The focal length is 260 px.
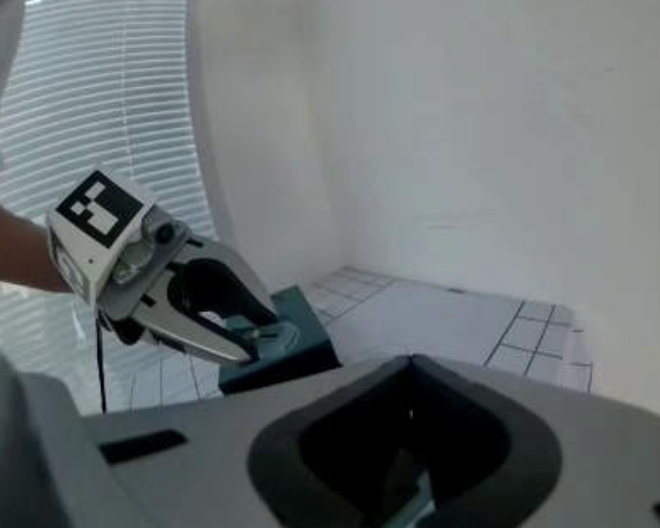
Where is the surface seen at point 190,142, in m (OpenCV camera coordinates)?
(-0.335, -0.264, 0.559)

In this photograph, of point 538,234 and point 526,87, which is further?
point 538,234

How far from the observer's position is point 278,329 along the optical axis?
0.724ft

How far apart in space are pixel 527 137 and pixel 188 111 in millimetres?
686

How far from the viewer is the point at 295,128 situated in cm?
64.5

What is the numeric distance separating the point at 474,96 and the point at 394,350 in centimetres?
39.2

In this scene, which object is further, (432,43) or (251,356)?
(432,43)

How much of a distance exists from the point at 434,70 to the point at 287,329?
418mm

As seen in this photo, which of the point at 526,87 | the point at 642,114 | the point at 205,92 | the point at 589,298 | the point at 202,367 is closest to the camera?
the point at 642,114

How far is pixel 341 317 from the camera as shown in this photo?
0.502 m

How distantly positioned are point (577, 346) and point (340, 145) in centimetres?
62.6

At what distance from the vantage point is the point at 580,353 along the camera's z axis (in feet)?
0.858

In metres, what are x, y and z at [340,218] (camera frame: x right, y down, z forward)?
(0.025, -0.121, 0.696)

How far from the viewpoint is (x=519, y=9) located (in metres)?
0.173

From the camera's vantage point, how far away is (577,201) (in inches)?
8.52

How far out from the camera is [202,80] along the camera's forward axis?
0.530 meters

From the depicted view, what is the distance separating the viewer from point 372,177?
0.529m

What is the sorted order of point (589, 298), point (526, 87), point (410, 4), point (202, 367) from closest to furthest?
point (526, 87) < point (589, 298) < point (410, 4) < point (202, 367)

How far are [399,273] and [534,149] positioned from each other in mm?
384

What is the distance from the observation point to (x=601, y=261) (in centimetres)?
21.1

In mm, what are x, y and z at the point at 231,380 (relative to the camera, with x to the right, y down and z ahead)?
(-122, 138, 309)

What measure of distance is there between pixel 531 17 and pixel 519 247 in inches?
12.97

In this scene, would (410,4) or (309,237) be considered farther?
(309,237)
